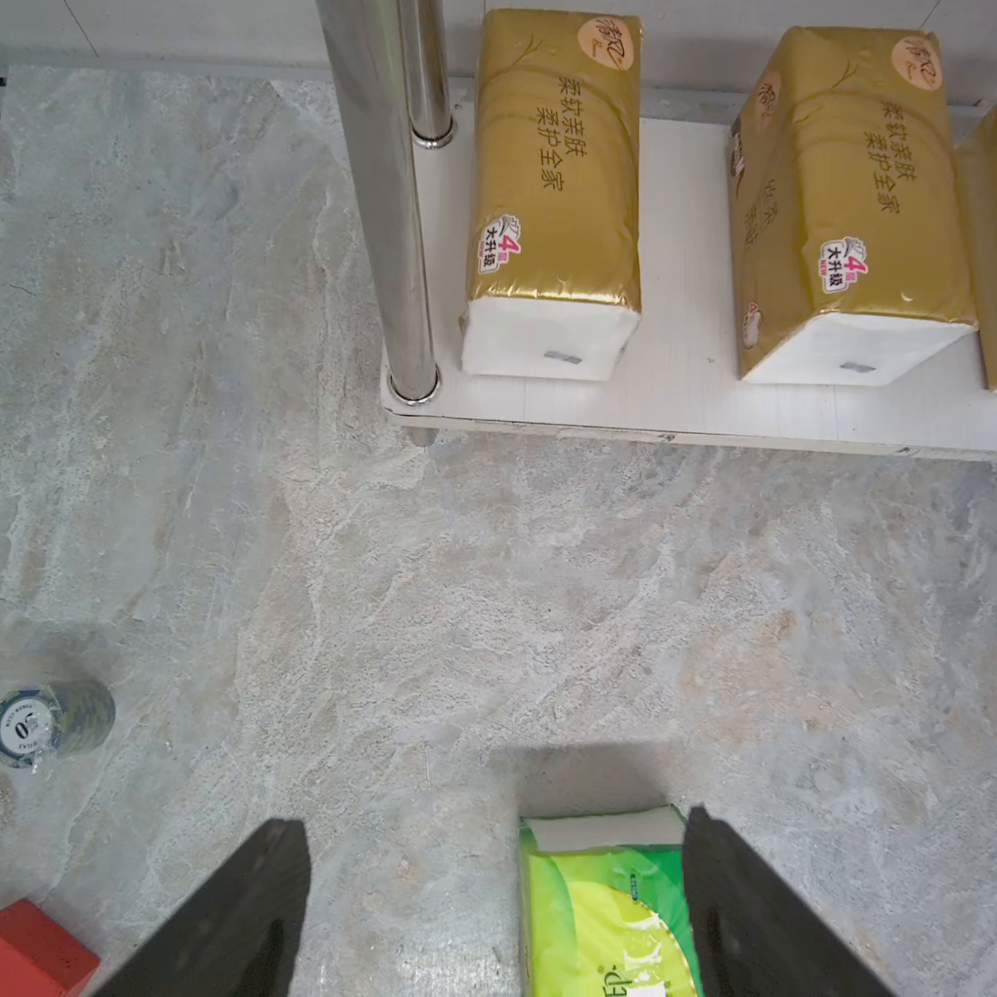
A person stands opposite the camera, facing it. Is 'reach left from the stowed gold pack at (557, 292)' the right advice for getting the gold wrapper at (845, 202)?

Yes.

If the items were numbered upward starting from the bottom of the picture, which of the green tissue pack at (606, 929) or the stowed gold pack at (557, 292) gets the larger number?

The stowed gold pack.

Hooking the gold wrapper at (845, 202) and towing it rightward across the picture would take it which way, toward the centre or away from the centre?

Away from the centre.

